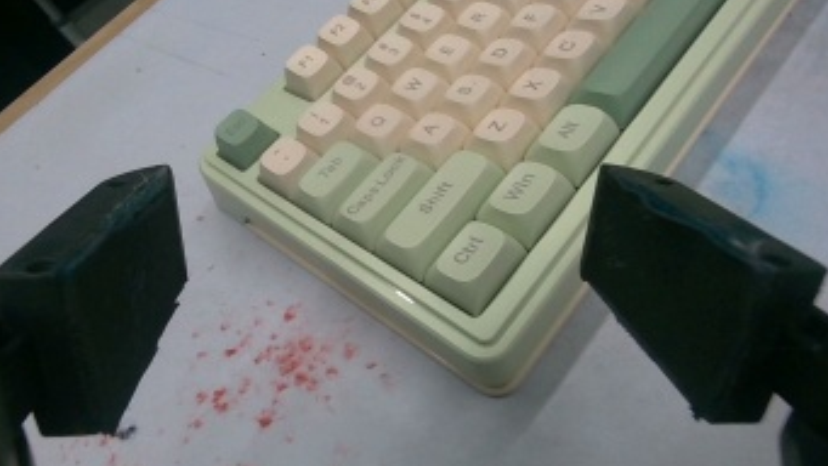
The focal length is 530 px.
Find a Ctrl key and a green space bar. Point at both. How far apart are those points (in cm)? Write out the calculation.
Ctrl key: pixel (479, 260), depth ≈ 13.4 cm
Green space bar: pixel (620, 86), depth ≈ 15.0 cm
Gap in the image plane ≈ 6.6 cm
Depth gap = 15.0 - 13.4 = 1.6 cm
Distance = √(gap in the image plane² + depth gap²) = √(6.6² + 1.6²) = 6.8 cm
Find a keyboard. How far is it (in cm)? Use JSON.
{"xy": [525, 59], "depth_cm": 17.2}
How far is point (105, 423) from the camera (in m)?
0.074
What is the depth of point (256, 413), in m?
0.165
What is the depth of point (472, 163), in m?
0.152
